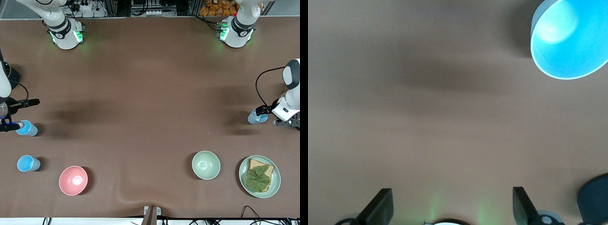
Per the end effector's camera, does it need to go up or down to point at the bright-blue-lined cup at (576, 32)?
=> Up.
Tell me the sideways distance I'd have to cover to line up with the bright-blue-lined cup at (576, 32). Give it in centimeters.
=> 13.9 centimeters to the right.
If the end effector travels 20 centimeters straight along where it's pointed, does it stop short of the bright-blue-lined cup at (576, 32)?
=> No.
